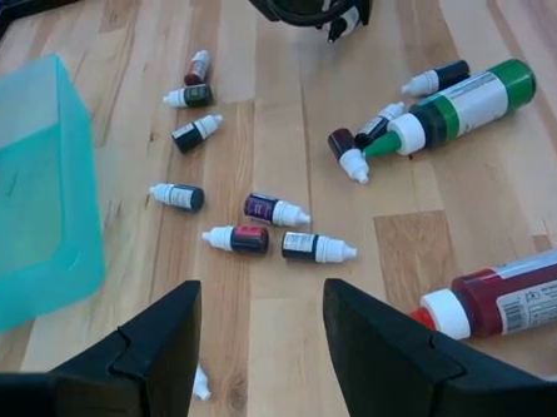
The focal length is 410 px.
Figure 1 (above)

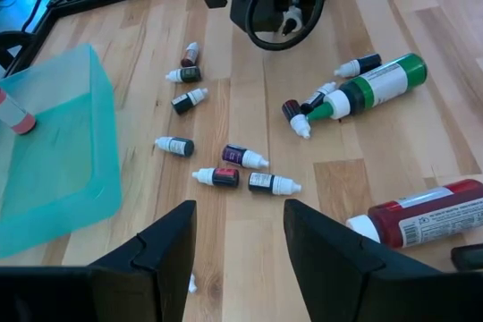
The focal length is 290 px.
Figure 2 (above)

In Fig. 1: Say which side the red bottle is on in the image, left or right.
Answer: Right.
